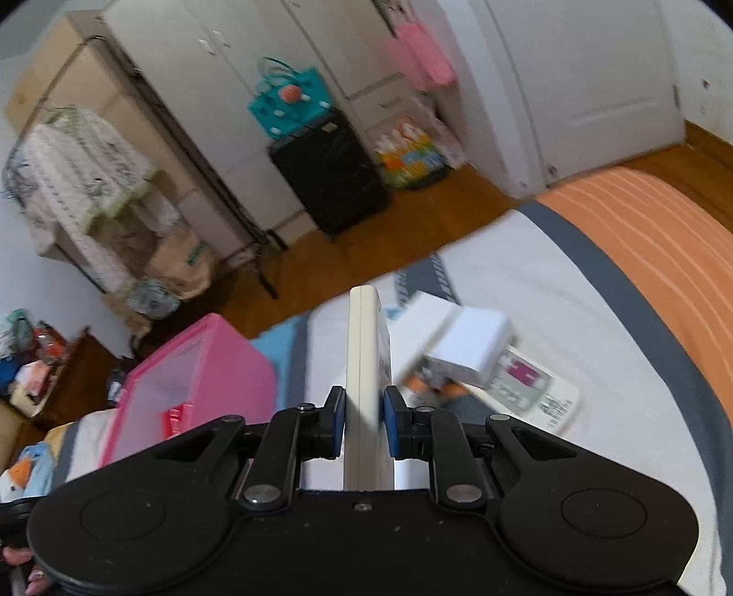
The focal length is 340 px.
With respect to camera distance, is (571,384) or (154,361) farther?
(154,361)

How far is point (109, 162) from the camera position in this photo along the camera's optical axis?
1106mm

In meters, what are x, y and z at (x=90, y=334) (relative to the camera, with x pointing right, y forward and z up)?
(-1.144, 1.105, -0.066)

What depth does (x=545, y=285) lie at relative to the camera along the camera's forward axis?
289 millimetres

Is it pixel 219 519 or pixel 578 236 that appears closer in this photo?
pixel 219 519

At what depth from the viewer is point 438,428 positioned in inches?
3.37

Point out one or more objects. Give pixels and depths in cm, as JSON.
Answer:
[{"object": "white box", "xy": [472, 344], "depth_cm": 24.4}, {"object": "cream remote control", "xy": [367, 367], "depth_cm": 13.8}]

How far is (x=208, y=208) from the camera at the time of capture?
63.12 inches

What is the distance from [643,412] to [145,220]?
1.88 m

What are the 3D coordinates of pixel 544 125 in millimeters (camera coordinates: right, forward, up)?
(640, 933, 679)

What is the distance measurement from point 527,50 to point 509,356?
1105 mm

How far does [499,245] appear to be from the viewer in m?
0.37

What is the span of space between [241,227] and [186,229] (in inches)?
12.36

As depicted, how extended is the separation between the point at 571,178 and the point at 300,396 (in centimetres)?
128.1

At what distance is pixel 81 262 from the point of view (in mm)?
1417

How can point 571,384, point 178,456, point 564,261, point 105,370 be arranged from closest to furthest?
point 178,456 → point 571,384 → point 564,261 → point 105,370

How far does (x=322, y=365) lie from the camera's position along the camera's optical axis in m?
0.38

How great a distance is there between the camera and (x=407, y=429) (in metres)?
0.10
